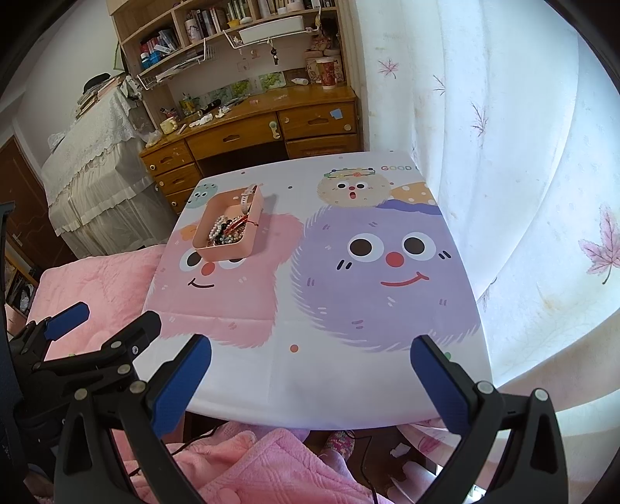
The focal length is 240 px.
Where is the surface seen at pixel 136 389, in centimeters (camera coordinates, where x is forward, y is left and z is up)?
(6.0, 6.4, -4.5)

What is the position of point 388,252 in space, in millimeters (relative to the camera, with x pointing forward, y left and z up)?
(412, -140, 26)

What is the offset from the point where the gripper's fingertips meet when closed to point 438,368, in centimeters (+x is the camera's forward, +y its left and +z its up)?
(-4.7, -5.2, -0.6)

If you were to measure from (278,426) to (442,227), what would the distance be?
0.460m

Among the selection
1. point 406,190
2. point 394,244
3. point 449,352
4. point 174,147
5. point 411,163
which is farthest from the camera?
point 174,147

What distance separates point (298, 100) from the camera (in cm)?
86.5

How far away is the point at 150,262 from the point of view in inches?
27.95

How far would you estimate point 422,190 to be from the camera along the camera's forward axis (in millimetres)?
494

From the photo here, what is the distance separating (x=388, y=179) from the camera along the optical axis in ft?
1.750

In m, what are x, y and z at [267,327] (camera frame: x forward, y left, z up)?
(0.368, 0.070, -0.098)

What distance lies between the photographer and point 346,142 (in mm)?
982

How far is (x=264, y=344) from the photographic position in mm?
353

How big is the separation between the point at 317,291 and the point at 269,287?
0.285 ft

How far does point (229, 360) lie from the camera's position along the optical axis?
344mm

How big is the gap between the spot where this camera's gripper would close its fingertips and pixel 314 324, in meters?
0.236

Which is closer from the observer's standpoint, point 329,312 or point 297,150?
point 329,312

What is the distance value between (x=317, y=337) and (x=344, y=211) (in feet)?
0.894

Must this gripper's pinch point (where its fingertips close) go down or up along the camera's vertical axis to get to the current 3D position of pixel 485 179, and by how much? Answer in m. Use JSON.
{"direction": "up", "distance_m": 0.158}

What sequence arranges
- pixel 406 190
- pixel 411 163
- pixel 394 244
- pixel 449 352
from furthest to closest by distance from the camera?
pixel 411 163
pixel 406 190
pixel 394 244
pixel 449 352

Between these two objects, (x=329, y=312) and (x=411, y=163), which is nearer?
(x=329, y=312)

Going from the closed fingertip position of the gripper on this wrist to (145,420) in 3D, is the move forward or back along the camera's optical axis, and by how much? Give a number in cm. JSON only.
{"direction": "back", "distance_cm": 8.0}

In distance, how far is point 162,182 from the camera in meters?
1.149

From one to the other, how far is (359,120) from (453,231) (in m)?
0.777

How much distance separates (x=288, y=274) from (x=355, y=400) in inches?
9.46

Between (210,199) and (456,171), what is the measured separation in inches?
21.06

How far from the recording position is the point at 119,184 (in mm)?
1006

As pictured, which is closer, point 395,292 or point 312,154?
point 395,292
